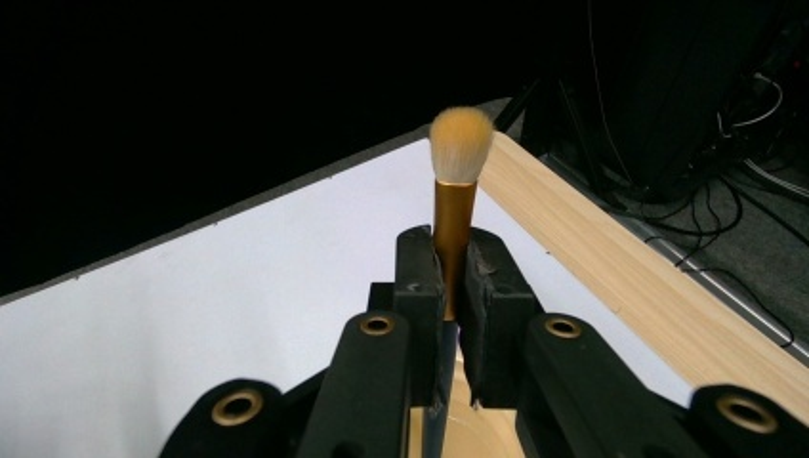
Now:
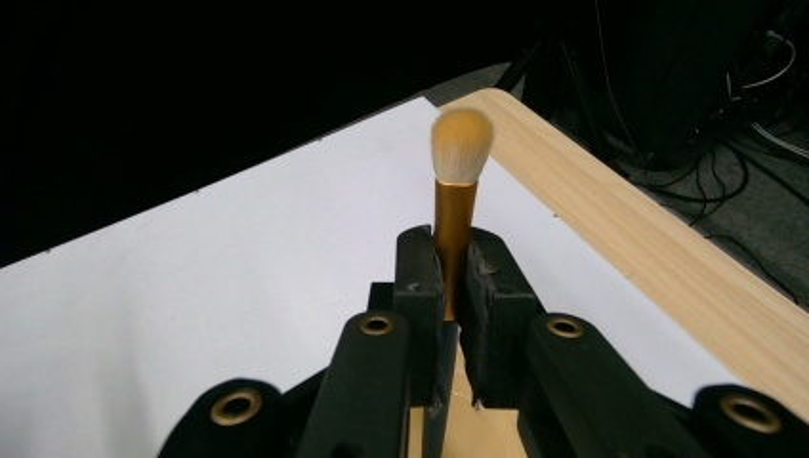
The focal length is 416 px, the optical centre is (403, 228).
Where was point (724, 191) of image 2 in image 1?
[718, 225]
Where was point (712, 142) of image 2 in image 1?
[706, 176]
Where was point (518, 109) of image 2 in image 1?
[514, 151]
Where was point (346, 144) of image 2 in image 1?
[355, 181]
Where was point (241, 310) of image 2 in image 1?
[256, 337]
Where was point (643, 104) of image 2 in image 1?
[639, 139]
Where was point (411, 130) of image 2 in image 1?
[415, 169]
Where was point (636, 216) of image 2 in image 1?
[624, 254]
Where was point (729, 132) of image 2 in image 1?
[723, 168]
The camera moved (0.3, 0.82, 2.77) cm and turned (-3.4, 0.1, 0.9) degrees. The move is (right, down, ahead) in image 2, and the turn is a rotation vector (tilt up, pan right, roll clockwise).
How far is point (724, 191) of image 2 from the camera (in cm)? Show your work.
Same point in image 1: (718, 225)
Lens distortion: small
Corrected for the turn = (718, 225) rotated by (3.4, -0.1, -0.9) degrees = (717, 195)
Parallax in x = 717 - 724 = -7 px, too small to triangulate
Depth by eye ≈ 120.9 cm
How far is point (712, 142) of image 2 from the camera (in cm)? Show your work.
Same point in image 1: (706, 176)
Lens distortion: small
Corrected for the turn = (706, 176) rotated by (3.4, -0.1, -0.9) degrees = (707, 146)
Parallax in x = 707 - 712 = -5 px, too small to triangulate
Depth by eye ≈ 121.3 cm
